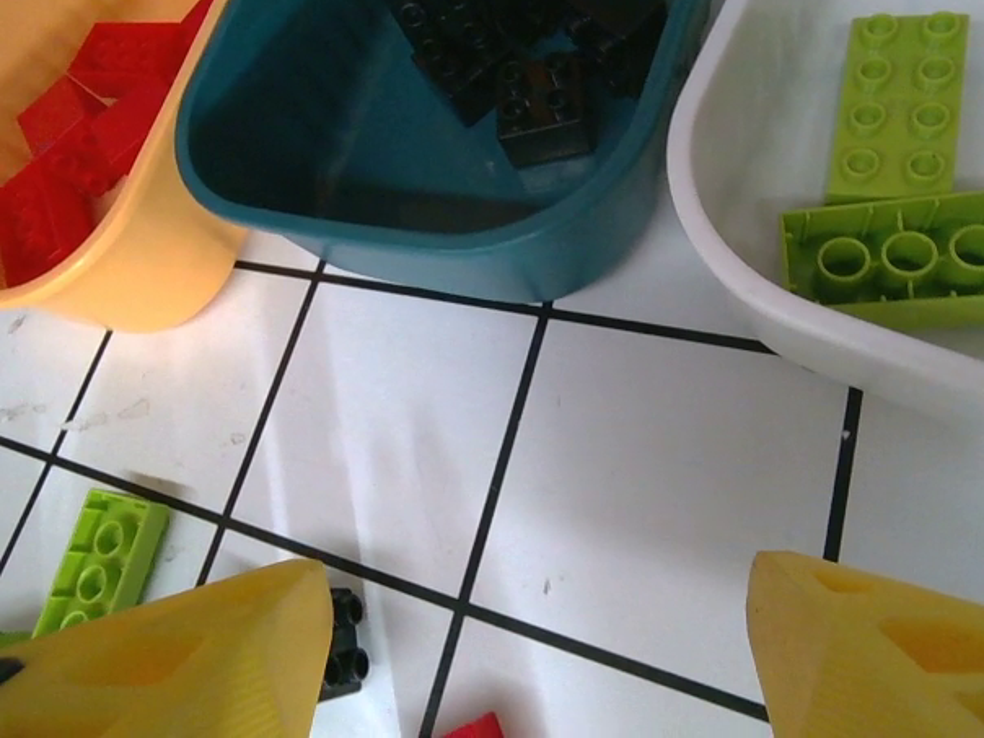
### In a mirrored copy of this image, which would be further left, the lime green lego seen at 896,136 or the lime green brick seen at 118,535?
the lime green lego

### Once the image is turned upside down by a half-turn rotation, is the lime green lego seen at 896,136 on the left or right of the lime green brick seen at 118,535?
left

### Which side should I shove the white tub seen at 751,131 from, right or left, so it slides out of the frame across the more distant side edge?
right

